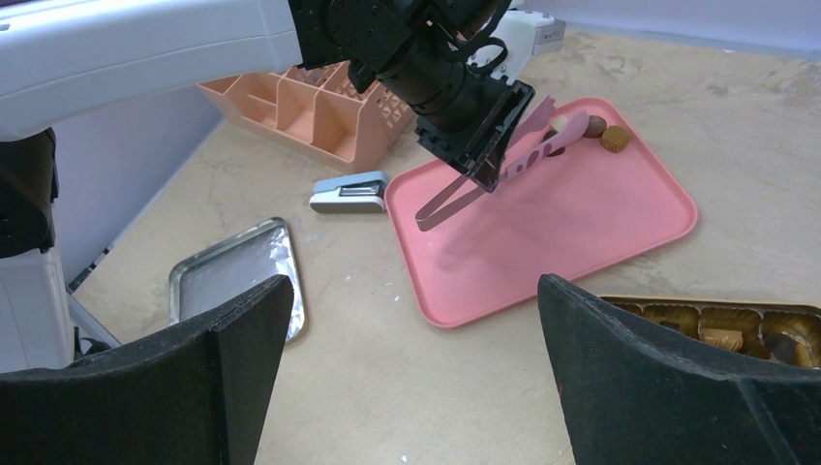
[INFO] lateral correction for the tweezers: 0.017 m right
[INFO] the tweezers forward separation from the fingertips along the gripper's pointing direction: 0.230 m
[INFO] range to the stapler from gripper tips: 0.411 m
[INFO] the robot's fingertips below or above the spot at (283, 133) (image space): below
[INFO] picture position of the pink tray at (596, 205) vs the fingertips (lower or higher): higher
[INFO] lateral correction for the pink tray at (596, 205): 0.200 m right
